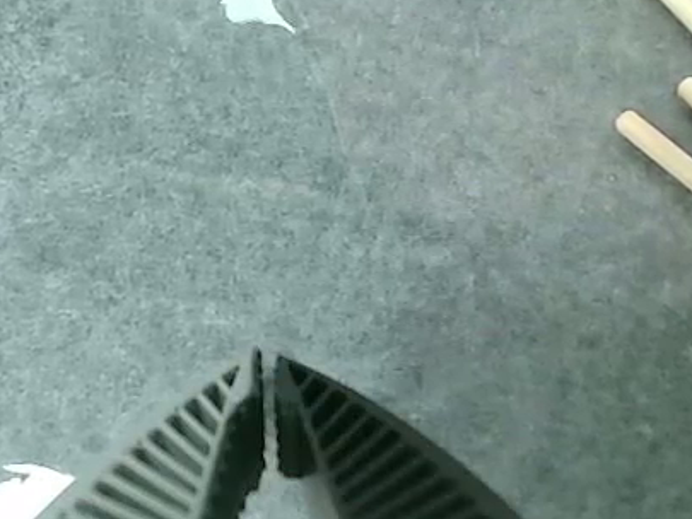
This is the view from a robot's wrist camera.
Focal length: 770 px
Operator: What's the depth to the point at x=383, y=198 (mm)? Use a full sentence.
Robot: From the viewpoint of this photo, the point at x=383, y=198 is 191 millimeters away.
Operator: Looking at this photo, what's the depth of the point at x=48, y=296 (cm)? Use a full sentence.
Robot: Seen from the camera, the point at x=48, y=296 lies at a depth of 19.2 centimeters.
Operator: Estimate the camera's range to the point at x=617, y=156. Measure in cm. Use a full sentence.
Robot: The depth of the point at x=617, y=156 is 18.9 centimeters.
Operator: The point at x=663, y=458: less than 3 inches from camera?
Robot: no
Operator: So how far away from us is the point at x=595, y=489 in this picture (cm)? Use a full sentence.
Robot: The point at x=595, y=489 has a depth from the camera of 17.6 centimeters.
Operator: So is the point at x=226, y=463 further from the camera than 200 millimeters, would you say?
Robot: no
